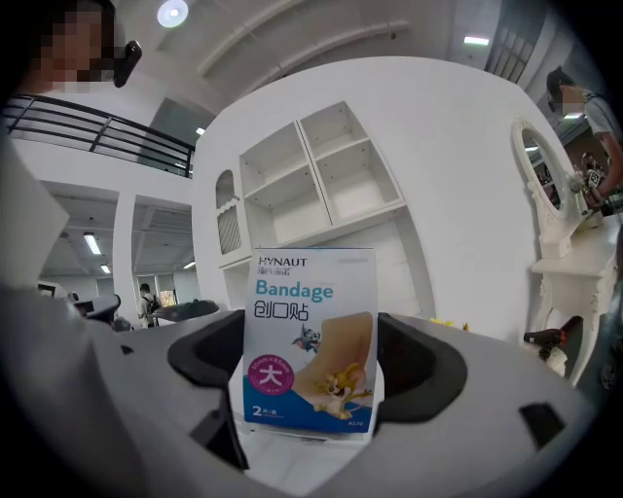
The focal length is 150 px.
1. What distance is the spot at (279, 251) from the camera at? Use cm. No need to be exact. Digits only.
10
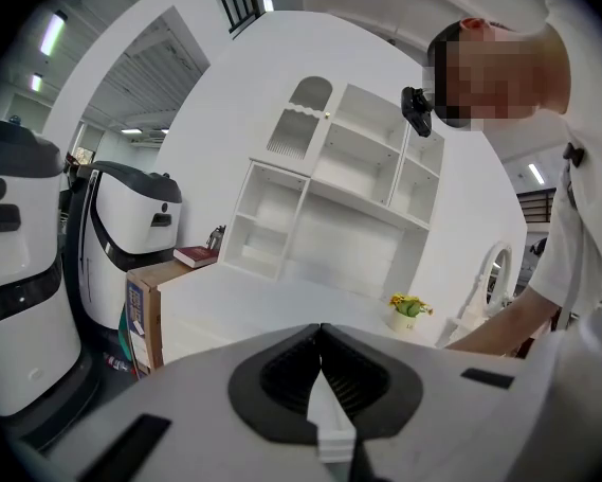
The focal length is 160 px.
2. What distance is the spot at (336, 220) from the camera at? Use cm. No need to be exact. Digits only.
99
